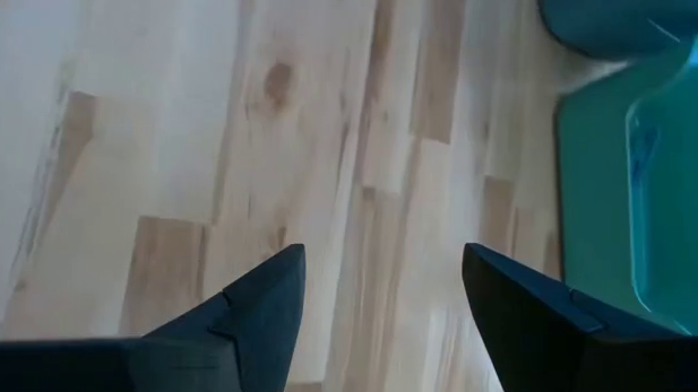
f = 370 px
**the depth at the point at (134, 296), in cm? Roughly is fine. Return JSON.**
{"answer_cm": 21}

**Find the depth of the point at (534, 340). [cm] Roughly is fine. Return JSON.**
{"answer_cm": 7}

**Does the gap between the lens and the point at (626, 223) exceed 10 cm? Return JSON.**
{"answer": true}

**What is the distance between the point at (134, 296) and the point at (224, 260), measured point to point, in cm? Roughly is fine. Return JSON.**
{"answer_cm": 5}

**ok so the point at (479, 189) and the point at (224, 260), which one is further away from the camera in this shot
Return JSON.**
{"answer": "point at (479, 189)"}

